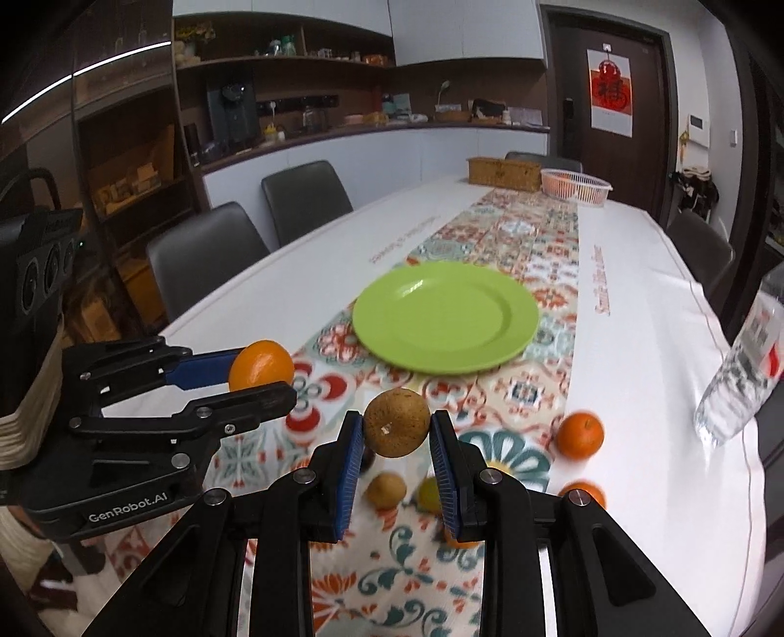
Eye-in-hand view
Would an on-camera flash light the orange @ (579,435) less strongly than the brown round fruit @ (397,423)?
yes
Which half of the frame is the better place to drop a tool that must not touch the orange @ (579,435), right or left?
left
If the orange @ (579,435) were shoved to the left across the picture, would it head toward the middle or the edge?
the middle
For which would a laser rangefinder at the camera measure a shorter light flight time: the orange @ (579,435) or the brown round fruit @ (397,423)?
the brown round fruit
